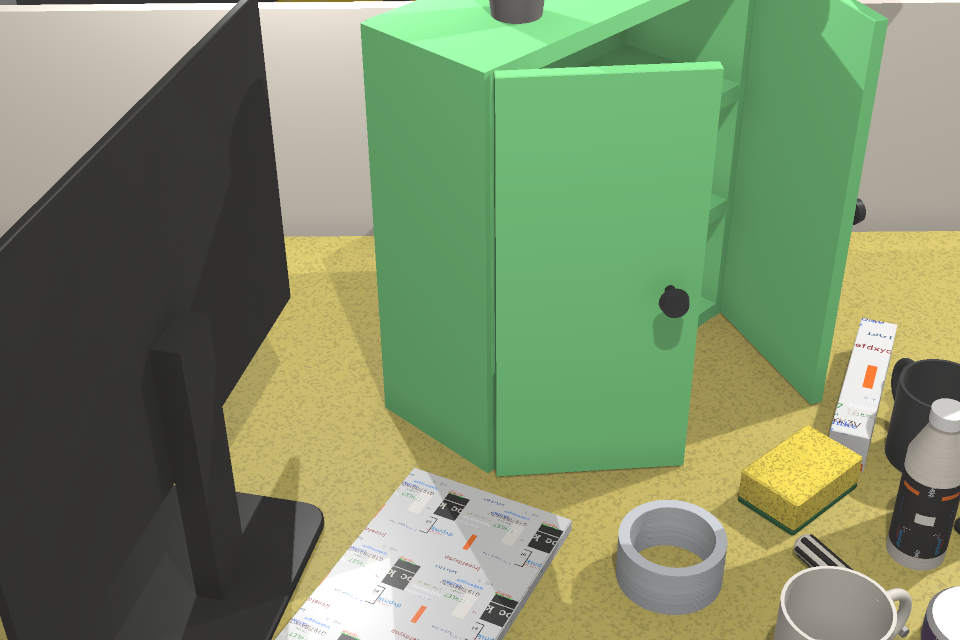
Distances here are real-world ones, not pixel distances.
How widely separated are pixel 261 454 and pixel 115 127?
49.4 cm

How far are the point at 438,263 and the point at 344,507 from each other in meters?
0.26

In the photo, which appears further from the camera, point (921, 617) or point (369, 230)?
point (369, 230)

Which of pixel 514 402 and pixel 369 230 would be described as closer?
pixel 514 402

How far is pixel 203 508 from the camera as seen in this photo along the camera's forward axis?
3.642 feet

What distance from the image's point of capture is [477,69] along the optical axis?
1.08m

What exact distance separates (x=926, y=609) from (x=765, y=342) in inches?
15.83

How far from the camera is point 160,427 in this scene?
1.06m

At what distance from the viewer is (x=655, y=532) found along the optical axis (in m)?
1.23

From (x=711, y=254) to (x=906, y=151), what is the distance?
0.32 meters

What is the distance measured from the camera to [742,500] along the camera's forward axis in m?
1.28

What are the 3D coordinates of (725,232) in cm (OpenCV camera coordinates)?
(27.3, -9.7, 147.8)

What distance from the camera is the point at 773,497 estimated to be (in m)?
1.24

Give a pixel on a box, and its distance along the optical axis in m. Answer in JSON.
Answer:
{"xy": [863, 387], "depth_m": 1.358}

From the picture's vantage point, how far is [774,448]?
50.63 inches

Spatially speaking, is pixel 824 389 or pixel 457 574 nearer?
pixel 457 574

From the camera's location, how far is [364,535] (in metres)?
1.23

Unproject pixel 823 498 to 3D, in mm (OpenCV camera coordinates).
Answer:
(324, 168, 1253)

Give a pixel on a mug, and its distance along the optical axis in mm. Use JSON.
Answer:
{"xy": [839, 607], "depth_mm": 1110}
